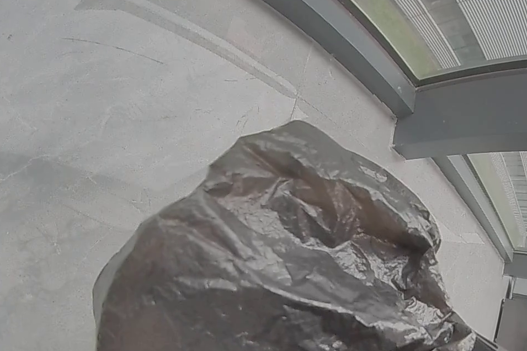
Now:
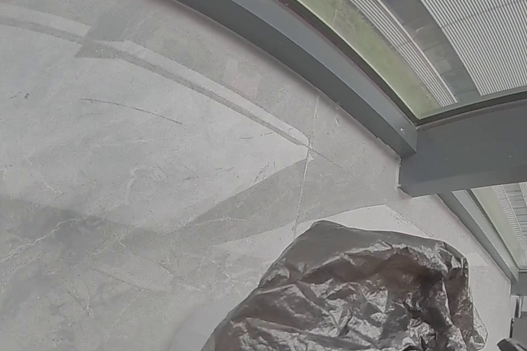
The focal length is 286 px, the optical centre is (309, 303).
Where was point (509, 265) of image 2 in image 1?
[504, 245]
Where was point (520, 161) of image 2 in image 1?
[520, 129]
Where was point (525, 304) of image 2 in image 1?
[517, 286]
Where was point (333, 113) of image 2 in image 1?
[327, 65]
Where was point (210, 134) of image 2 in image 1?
[192, 75]
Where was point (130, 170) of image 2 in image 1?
[106, 107]
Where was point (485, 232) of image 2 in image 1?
[483, 207]
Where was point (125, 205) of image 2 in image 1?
[99, 142]
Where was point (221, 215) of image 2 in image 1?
[197, 157]
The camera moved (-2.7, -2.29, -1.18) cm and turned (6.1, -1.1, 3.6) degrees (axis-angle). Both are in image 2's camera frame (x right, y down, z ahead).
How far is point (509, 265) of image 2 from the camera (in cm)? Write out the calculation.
In image 1: (504, 245)
Lens distortion: too large to triangulate
Depth by eye ≈ 120.7 cm
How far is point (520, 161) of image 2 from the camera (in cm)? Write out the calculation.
In image 1: (520, 129)
Lens distortion: too large to triangulate
Depth by eye ≈ 37.5 cm
